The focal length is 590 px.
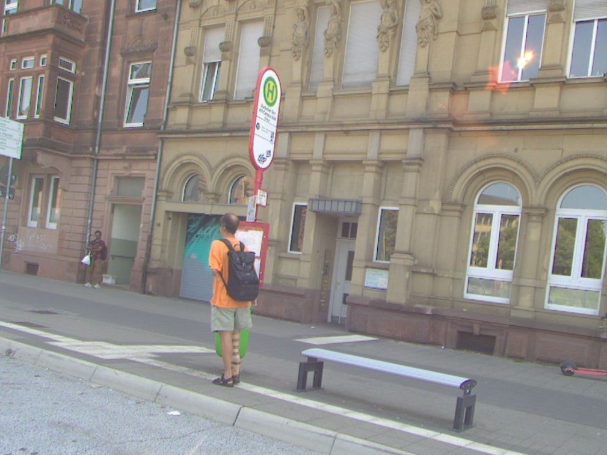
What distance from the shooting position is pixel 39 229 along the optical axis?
2147cm

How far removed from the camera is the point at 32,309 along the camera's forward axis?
12342 mm

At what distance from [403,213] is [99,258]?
33.9 feet

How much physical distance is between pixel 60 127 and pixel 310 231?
34.1ft

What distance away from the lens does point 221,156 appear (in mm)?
17401

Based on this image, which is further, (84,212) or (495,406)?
(84,212)

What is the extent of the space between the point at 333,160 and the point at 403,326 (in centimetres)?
445

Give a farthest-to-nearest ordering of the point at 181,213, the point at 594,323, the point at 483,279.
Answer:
the point at 181,213, the point at 483,279, the point at 594,323

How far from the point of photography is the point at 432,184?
43.8 feet

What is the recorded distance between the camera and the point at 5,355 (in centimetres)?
712

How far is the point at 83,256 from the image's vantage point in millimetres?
20125

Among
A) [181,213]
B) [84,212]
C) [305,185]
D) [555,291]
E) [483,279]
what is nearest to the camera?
[555,291]

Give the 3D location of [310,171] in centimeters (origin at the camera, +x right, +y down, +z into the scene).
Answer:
(21, -139, 1571)

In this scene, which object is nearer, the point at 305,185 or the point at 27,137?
the point at 305,185

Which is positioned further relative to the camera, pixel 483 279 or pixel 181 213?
pixel 181 213

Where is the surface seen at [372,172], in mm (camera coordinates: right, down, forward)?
(1639, -1231, 14187)

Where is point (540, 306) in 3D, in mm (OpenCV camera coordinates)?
(4992, 1589, 12222)

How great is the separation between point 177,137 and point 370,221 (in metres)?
7.18

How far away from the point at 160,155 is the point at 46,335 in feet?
36.2

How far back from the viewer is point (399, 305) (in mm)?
13207

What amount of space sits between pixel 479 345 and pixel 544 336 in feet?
5.24

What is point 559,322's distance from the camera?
38.6 feet

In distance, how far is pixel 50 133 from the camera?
20.1 meters
